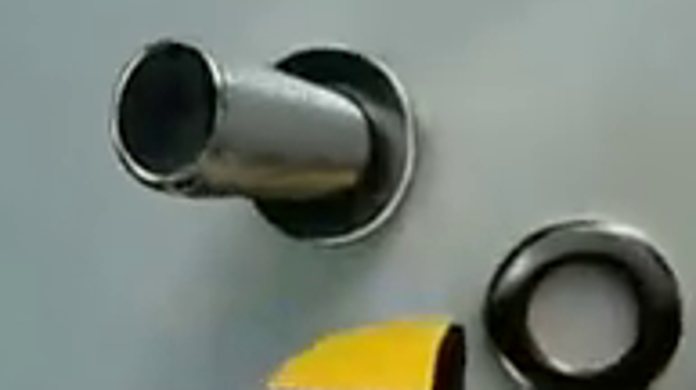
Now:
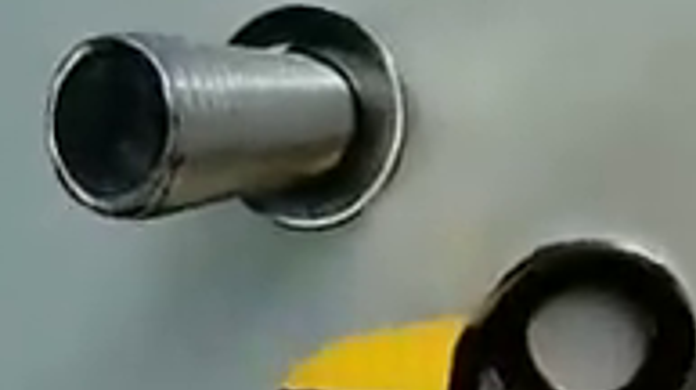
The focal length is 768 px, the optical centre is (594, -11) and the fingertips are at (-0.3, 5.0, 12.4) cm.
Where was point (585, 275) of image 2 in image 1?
[576, 252]
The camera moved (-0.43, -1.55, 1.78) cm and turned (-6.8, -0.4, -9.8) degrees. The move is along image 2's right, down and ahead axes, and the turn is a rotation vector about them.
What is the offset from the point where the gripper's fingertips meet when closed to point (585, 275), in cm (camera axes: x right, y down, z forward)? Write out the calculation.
Match in image 1: (576, 252)
Lens distortion: noticeable, but triangulation still works here
Without the rotation = (576, 252) rotated by (6.8, 0.4, 9.8) degrees = (546, 148)
Disparity in y = 148 - 275 = -127 px
Pixels from centre = 148 - (-11) = 159 px
Depth = (focal length · move down - pixels from centre · move ahead) / disparity = (768 · (-1.55) - 159 · 1.78) / (-127) = (-1190.4 - 283.02) / (-127) = -1473.42 / (-127) = 11.6 cm
Right of the camera ≈ -0.1 cm
Down from the camera ≈ 4.5 cm
Offset = (right, down, depth) - fingertips = (-0.1, 4.5, 11.6) - (-0.3, 5.0, 12.4) = (0.2, -0.5, -0.8) cm
Between the fingers? yes
